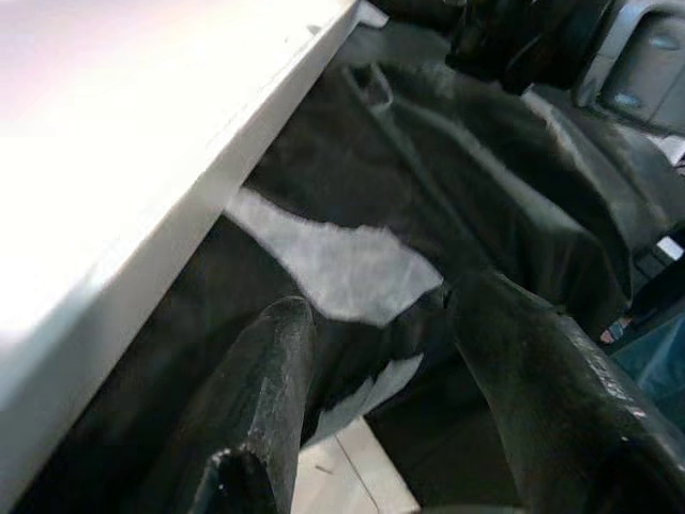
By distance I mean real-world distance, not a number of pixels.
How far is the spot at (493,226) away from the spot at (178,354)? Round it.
approx 15 cm
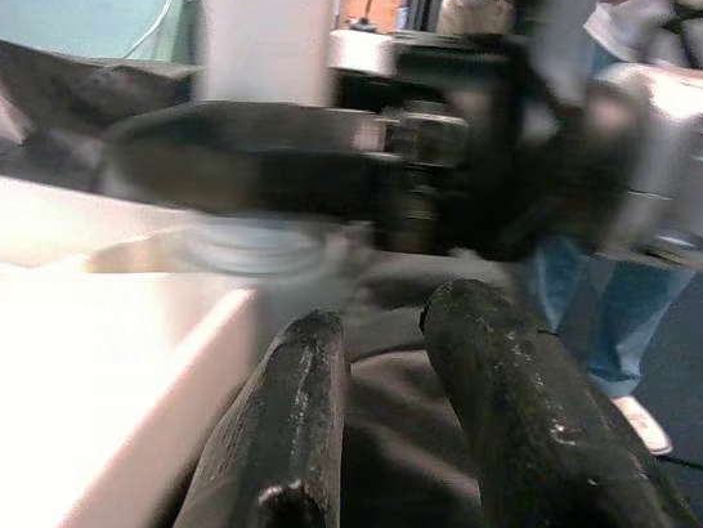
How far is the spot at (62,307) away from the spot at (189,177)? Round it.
approx 5 cm
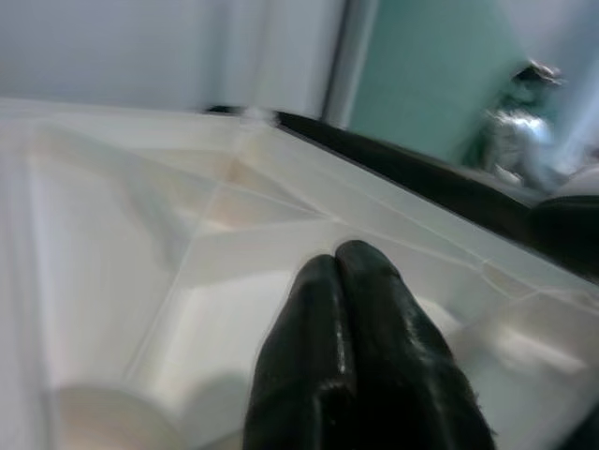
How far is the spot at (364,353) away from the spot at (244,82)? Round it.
approx 80 cm
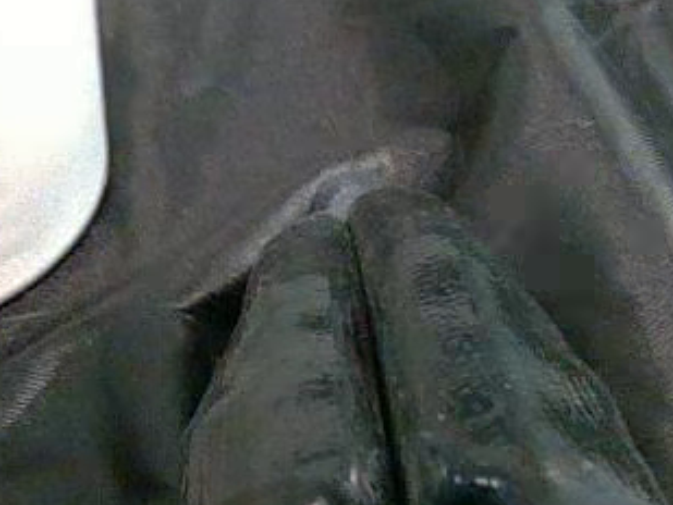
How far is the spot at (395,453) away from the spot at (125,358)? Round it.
approx 5 cm
